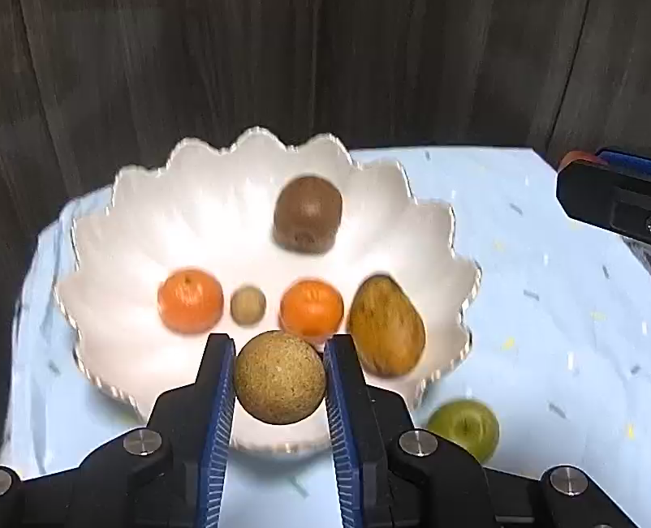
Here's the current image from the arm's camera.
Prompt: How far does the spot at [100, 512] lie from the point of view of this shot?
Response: About 0.060 meters

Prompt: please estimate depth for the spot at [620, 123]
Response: About 0.498 meters

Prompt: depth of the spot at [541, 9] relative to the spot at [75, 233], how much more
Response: About 0.163 meters

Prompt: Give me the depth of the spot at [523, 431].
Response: About 0.318 meters

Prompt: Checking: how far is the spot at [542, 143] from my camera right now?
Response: About 0.581 meters

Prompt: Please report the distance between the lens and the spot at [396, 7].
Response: About 0.601 meters

